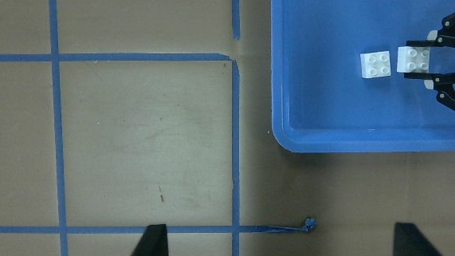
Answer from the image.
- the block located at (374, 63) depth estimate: 479 mm
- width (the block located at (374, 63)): 37 mm
